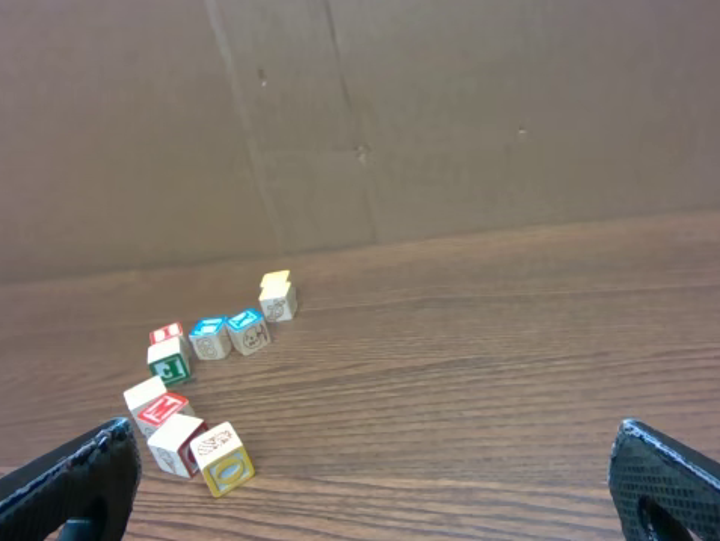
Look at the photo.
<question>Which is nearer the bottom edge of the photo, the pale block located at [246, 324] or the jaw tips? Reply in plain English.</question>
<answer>The jaw tips are closer to the bottom edge than the pale block located at [246, 324].</answer>
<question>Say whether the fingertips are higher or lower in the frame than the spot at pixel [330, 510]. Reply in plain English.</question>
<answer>In the frame, the fingertips appear higher than the spot at pixel [330, 510].</answer>
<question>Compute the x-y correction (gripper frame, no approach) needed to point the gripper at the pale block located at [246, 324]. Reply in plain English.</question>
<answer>The in-plane displacement from the gripper axis to the pale block located at [246, 324] amounts to 12.1 centimetres to the left and 17.2 centimetres down.</answer>
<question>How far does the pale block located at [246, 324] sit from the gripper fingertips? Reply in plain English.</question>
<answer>Measured at the fingertips, my distance to the pale block located at [246, 324] is 39.1 centimetres.</answer>
